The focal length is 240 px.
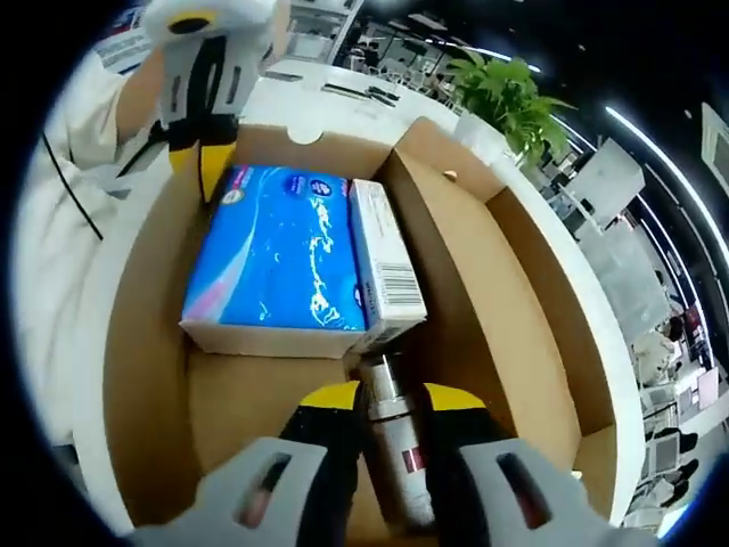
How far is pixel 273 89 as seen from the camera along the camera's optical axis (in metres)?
0.429

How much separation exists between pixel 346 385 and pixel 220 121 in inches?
6.82

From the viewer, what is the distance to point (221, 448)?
8.9 centimetres

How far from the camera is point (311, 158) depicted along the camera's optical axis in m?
0.170

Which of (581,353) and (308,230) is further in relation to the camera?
(581,353)

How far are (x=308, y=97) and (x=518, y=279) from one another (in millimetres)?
604

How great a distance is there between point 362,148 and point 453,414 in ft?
0.623

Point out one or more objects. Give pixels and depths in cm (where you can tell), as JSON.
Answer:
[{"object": "open shoe box", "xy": [142, 342]}, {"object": "barcoded carton", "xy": [385, 256], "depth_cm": 13.8}, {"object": "small bottle", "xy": [393, 439], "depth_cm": 11.1}]

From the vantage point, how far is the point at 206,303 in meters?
0.089

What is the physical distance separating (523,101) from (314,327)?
62.5 cm

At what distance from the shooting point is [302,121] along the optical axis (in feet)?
1.158

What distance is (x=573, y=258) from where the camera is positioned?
23.20 inches

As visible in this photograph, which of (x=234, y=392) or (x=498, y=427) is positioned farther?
(x=234, y=392)

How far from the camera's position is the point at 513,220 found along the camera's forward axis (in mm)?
243

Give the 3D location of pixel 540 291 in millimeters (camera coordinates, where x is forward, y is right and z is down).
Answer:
(207, 159, 14)

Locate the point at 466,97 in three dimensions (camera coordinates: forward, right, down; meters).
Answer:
(0.453, 0.207, -0.455)

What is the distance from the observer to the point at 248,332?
10.0 cm

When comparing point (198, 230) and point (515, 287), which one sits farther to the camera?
point (515, 287)
